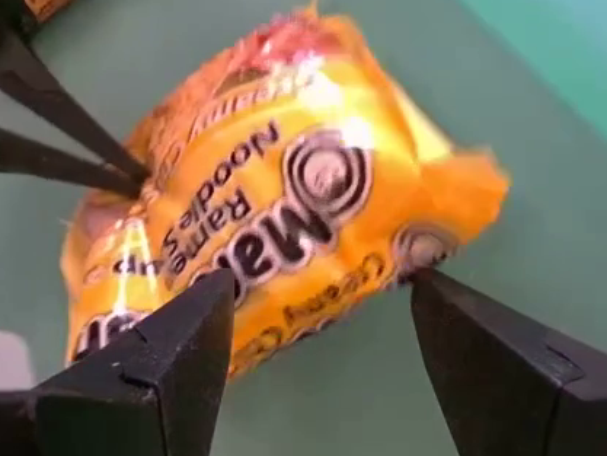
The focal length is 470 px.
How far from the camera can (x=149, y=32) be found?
9.29 inches

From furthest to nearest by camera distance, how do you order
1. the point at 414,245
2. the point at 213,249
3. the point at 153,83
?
the point at 153,83
the point at 213,249
the point at 414,245

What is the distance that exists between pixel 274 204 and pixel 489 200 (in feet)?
0.17

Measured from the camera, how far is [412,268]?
0.374 ft

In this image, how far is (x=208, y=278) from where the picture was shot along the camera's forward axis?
0.10 m

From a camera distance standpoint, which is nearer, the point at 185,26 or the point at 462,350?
the point at 462,350

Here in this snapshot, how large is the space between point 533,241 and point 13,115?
0.27m

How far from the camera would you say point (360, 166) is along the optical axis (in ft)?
0.36

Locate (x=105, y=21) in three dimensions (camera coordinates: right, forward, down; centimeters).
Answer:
(-10.8, 25.3, -11.3)

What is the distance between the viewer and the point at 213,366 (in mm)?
84

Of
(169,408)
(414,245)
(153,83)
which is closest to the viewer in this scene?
(169,408)

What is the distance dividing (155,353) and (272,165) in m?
0.07

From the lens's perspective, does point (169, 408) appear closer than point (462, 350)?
Yes

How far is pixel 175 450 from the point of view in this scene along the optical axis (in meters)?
0.07

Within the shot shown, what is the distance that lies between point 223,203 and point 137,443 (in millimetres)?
88

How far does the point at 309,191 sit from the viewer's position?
0.12 m

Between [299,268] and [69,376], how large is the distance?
0.209ft

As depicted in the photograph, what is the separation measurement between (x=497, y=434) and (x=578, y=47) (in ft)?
0.42

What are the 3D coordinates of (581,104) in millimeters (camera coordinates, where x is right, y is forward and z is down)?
(84, 145, -38)

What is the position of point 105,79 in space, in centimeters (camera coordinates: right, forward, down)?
(-10.3, 24.1, -7.7)

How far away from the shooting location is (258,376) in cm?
16.8

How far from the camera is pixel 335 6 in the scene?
19.2cm
